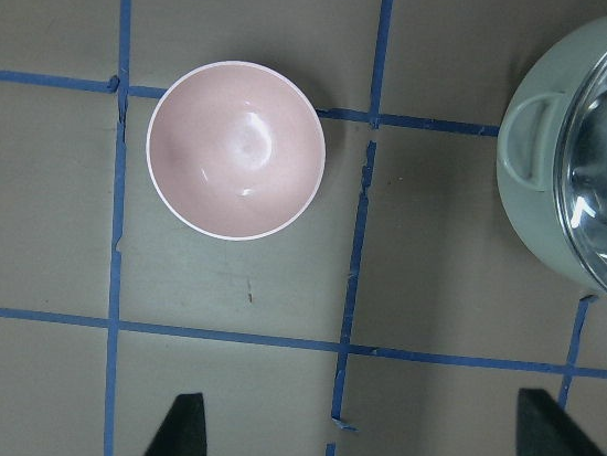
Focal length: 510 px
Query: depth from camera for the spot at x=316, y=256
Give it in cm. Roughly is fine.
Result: 51 centimeters.
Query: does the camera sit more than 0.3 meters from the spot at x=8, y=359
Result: Yes.
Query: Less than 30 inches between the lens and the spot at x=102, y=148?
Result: Yes.
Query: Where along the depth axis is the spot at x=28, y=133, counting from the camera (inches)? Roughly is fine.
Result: 19 inches.
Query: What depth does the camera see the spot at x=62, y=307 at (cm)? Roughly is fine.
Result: 53 centimeters.
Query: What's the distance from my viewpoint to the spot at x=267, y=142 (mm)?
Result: 482 millimeters.
